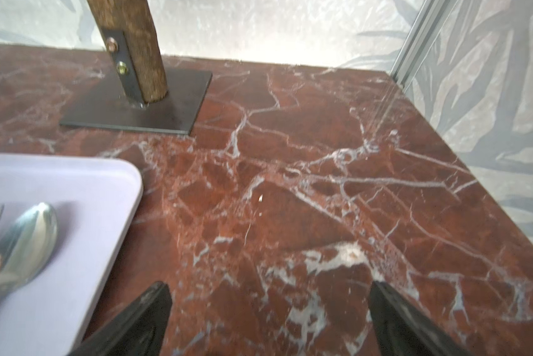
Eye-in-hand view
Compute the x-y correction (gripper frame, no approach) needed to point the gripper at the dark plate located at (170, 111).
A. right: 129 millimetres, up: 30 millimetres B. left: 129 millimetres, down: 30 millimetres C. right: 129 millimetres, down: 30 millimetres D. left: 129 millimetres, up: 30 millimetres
D.
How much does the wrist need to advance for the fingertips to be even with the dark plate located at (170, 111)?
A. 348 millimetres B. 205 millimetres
B.
